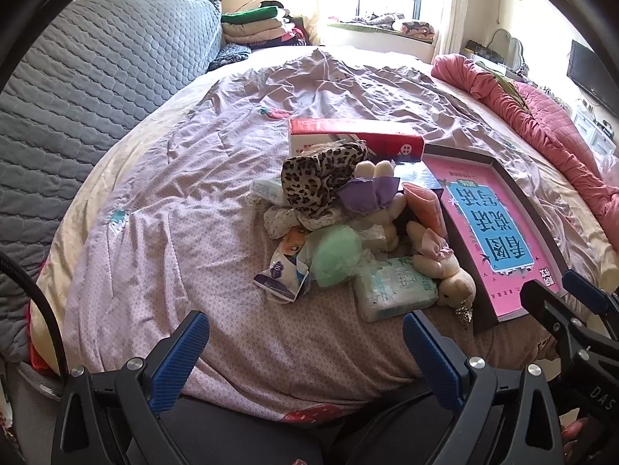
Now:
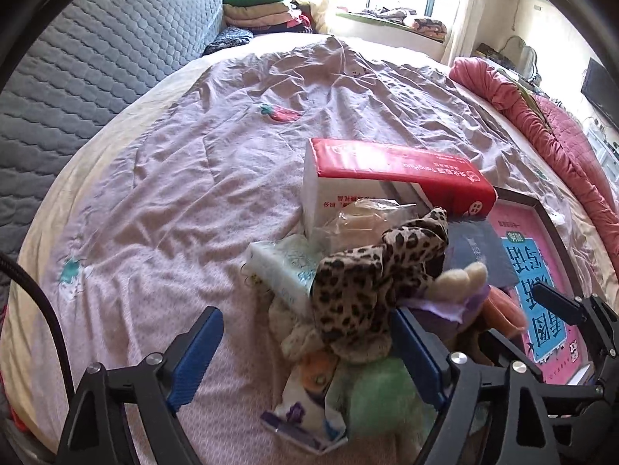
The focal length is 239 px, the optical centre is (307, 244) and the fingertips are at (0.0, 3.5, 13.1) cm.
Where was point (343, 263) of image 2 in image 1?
[296, 157]
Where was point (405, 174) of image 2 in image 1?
[347, 130]
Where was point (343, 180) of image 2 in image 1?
[306, 136]
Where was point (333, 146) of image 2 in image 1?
[303, 121]
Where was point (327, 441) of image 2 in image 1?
[297, 289]
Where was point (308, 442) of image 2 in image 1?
[285, 294]
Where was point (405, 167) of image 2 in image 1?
[348, 127]
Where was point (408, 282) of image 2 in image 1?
[342, 178]
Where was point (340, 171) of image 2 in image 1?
[304, 131]
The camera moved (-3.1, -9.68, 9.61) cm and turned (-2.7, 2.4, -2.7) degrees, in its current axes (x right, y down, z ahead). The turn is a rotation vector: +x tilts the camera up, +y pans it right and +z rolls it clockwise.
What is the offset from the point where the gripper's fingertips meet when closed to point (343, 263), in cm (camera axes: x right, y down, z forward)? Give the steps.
In image 1: (296, 157)
Lens distortion: small
Without the rotation = (296, 157) rotated by (2.7, -2.4, 2.7) degrees = (290, 143)
Parallax in y = 143 − 263 = -120 px
Pixels from centre = 143 − 244 = -101 px
Depth = (focal length × move down − pixels from centre × move ahead) / parallax = (239 × (-9.68) − (-101) × 9.61) / (-120) = (-2313.52 − (-970.61)) / (-120) = -1342.91 / (-120) = 11.2 cm
Right of the camera = (x − centre x) × depth / focal length = (343 − 307) × 11.2 / 239 = 1.7 cm
Down from the camera = (y − centre y) × depth / focal length = (263 − 244) × 11.2 / 239 = 0.9 cm
From the fingertips = (right, down, depth) − fingertips = (1.7, 0.9, 11.2) − (0.0, 3.5, 13.1) = (1.7, -2.6, -1.9) cm
Would the fingertips close on that exact spot? no
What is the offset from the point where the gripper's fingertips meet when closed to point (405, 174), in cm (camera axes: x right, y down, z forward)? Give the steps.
In image 1: (347, 130)
Lens distortion: small
Without the rotation = (347, 130) rotated by (2.7, -2.4, 2.7) degrees = (343, 119)
Parallax in x = 343 − 405 = -62 px
Pixels from centre = 343 − 307 = 36 px
Depth = (focal length × move right − pixels from centre × move ahead) / parallax = (239 × (-3.1) − 36 × 9.61) / (-62) = (-740.9 − 345.96) / (-62) = -1086.86 / (-62) = 17.5 cm
Right of the camera ≈ 7.9 cm
Down from the camera ≈ -5.7 cm
From the fingertips = (right, down, depth) − fingertips = (7.9, -5.7, 17.5) − (0.0, 3.5, 13.1) = (7.9, -9.2, 4.4) cm
Would the fingertips close on that exact spot? no
